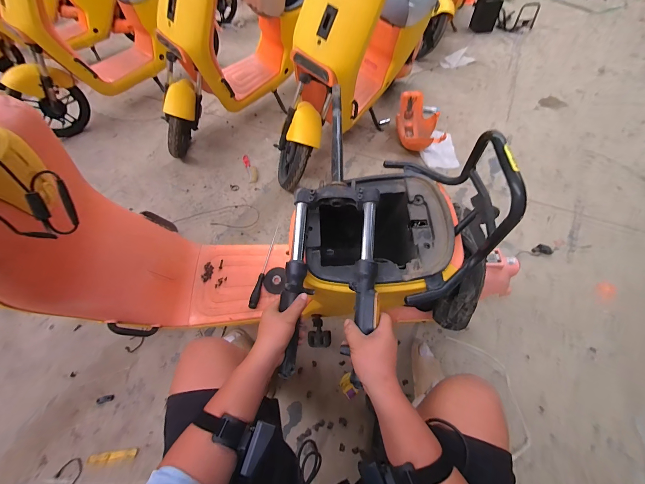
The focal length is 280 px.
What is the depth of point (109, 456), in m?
0.811
